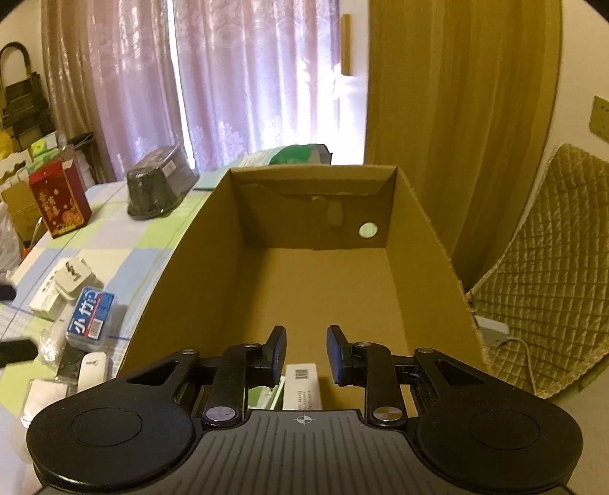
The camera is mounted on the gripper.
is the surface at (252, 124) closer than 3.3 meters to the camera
Yep.
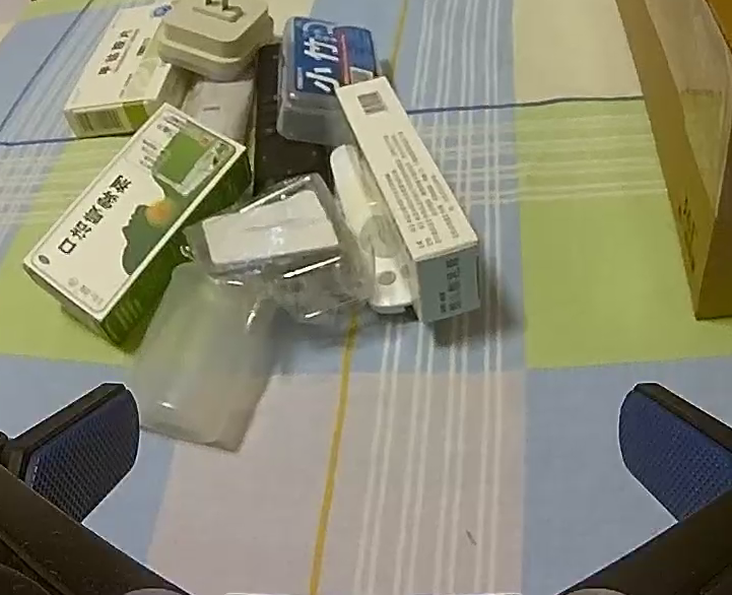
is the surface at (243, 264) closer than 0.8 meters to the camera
Yep.
